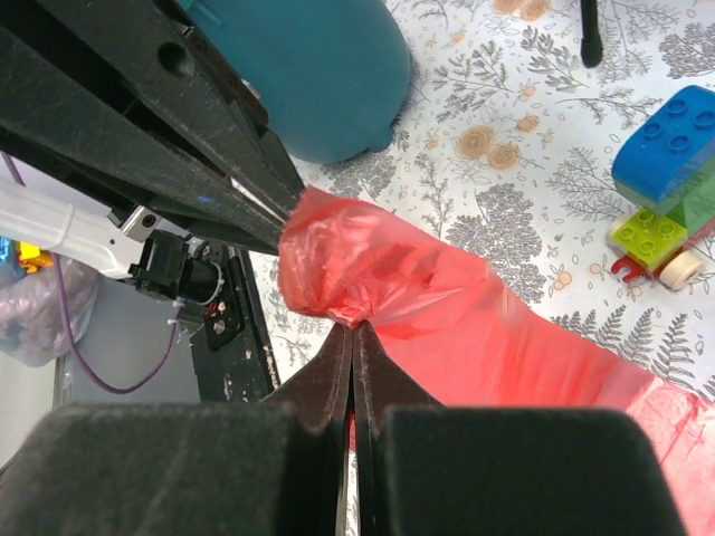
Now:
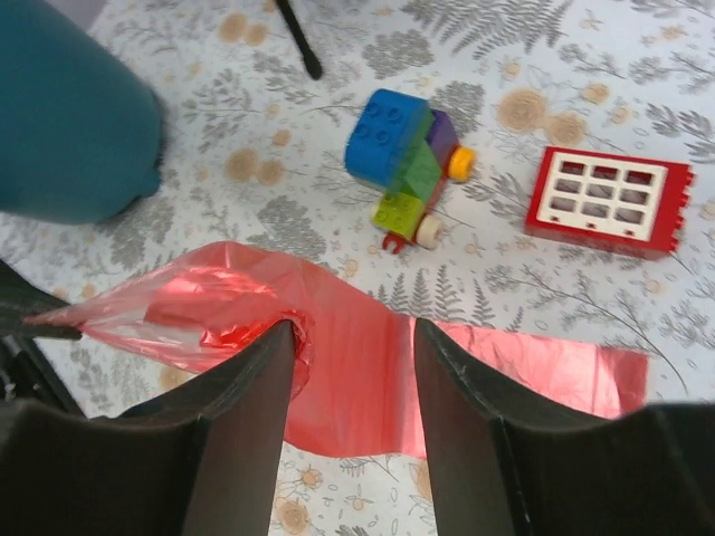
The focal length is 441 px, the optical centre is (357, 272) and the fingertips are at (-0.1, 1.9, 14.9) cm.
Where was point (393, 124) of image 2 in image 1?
[700, 131]
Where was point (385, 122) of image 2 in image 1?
[690, 126]
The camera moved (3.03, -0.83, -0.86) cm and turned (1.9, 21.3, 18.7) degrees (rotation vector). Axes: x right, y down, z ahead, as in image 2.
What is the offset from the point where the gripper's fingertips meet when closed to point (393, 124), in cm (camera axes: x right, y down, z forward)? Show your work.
In image 1: (700, 131)
Lens distortion: small
Corrected for the turn = (700, 131) rotated by (-1.9, -21.3, -18.7) degrees = (442, 107)
Parallax in x = 442 − 393 = 49 px
Pixels from centre = 442 − 357 = 85 px
Depth = (focal length × move right − pixels from centre × move ahead) ÷ parallax = (441 × 3.03 − 85 × (-0.86)) ÷ 49 = (1336.23 − (-73.1)) ÷ 49 = 1409.33 ÷ 49 = 28.8 cm
Right of the camera = (x − centre x) × depth ÷ focal length = (393 − 357) × 28.8 ÷ 441 = 2.4 cm
Down from the camera = (y − centre y) × depth ÷ focal length = (124 − 272) × 28.8 ÷ 441 = -9.7 cm
Offset = (right, down, depth) − fingertips = (2.4, -9.7, 28.8) − (-0.1, 1.9, 14.9) = (2.5, -11.6, 13.9) cm
Between the fingers? no
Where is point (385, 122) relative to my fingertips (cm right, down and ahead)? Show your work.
In image 1: (690, 126)
Lens distortion: small
Corrected for the turn = (690, 126) rotated by (-1.9, -21.3, -18.7) degrees = (434, 104)
Parallax in x = 434 − 385 = 49 px
Pixels from centre = 434 − 357 = 77 px
Depth = (focal length × move right − pixels from centre × move ahead) ÷ parallax = (441 × 3.03 − 77 × (-0.86)) ÷ 49 = (1336.23 − (-66.22)) ÷ 49 = 1402.45 ÷ 49 = 28.6 cm
Right of the camera = (x − centre x) × depth ÷ focal length = (385 − 357) × 28.6 ÷ 441 = 1.8 cm
Down from the camera = (y − centre y) × depth ÷ focal length = (122 − 272) × 28.6 ÷ 441 = -9.7 cm
Offset = (right, down, depth) − fingertips = (1.8, -9.7, 28.6) − (-0.1, 1.9, 14.9) = (1.9, -11.6, 13.7) cm
Between the fingers? no
